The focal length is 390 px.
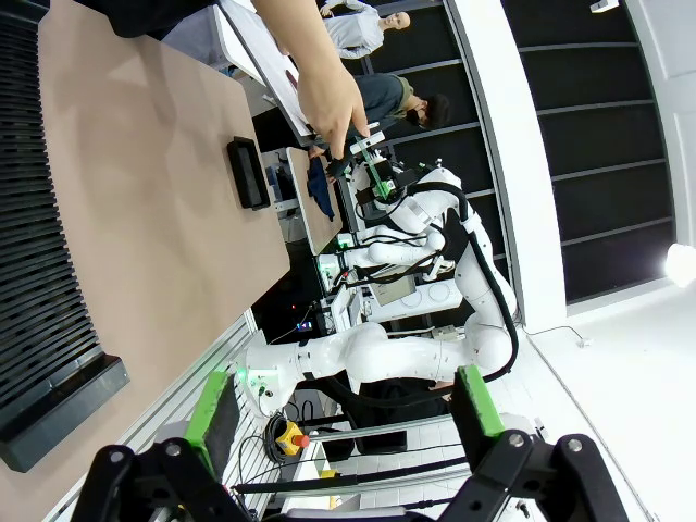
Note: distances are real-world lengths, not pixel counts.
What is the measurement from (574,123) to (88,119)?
516.8 cm

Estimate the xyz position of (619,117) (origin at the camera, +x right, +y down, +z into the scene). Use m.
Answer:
(3.566, -1.955, 4.046)

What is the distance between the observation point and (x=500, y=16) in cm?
380.2

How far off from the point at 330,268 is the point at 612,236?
14.305 feet

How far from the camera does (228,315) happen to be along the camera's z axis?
2.441ft

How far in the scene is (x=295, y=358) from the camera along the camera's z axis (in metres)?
1.045

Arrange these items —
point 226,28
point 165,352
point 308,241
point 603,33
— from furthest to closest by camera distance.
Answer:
point 603,33
point 308,241
point 226,28
point 165,352

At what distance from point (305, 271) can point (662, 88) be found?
17.451 feet

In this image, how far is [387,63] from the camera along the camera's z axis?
4.292 metres

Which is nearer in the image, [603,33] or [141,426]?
[141,426]

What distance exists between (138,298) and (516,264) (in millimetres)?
4776

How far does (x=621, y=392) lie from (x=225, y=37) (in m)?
4.005

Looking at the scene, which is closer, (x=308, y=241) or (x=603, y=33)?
(x=308, y=241)

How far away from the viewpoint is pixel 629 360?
131.48 inches

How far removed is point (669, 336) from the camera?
3364 mm

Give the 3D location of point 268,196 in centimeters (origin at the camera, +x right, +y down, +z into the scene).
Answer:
(-22.0, -19.5, 106.3)

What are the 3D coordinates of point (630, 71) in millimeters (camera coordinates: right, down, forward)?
(3794, -2628, 3840)

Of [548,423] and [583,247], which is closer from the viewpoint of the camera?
[548,423]

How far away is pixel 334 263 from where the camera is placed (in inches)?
86.86

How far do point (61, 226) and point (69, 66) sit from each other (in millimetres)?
239

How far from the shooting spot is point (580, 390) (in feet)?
10.647

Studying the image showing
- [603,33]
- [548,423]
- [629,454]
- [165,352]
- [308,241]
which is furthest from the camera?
[603,33]

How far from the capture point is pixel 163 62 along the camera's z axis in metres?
0.643
